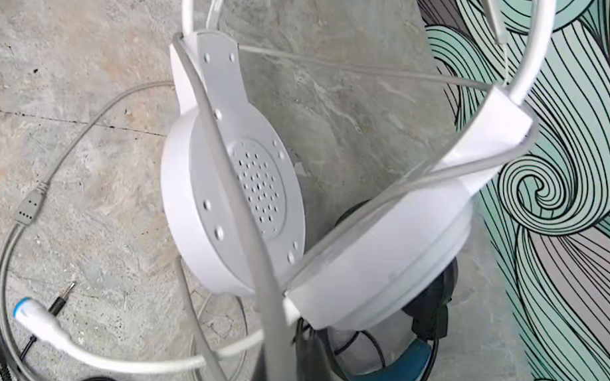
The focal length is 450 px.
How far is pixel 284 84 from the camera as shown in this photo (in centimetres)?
54.4

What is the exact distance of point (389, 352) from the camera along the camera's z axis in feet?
1.984

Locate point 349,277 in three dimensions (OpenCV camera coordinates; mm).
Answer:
(18, 32, 195)

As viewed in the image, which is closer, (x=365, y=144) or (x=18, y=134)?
(x=18, y=134)

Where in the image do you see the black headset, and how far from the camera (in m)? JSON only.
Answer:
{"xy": [393, 379], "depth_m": 0.565}

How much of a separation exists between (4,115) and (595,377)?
80.8 cm

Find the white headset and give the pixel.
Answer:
(255,210)

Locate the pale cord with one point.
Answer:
(226,182)

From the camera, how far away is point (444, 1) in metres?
0.689

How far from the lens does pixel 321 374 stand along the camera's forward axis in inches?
3.49

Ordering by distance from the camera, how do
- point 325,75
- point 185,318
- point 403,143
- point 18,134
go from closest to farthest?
1. point 18,134
2. point 185,318
3. point 325,75
4. point 403,143

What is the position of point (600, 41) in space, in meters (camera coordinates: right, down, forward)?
(0.372, -0.179, 0.557)

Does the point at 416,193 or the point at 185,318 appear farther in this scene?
the point at 185,318

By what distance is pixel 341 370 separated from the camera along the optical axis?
55.1cm

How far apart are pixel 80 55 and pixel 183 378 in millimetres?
305

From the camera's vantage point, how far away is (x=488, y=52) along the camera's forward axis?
0.668 meters

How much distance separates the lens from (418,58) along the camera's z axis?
27.14 inches

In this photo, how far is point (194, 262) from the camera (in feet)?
0.694

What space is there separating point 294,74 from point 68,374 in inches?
14.57

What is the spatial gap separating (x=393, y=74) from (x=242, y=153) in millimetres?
450
